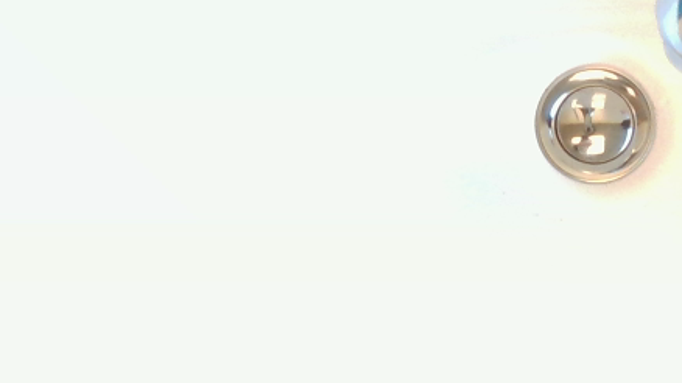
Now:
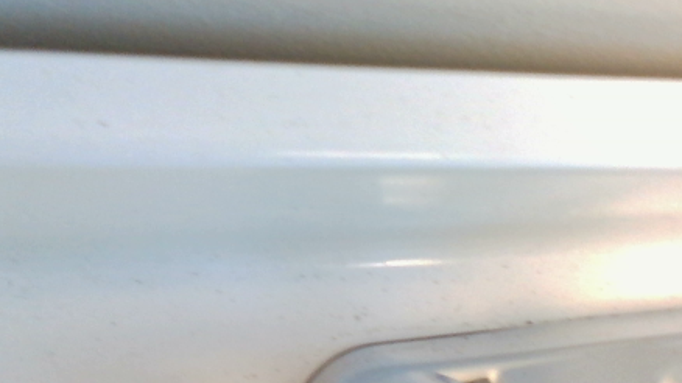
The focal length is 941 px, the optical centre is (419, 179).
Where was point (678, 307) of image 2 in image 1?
out of view
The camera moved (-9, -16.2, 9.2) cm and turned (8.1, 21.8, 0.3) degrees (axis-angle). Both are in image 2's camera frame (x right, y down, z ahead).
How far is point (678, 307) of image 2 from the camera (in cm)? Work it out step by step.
Same point in image 1: out of view, so can't triangulate
Depth ≈ 24.5 cm
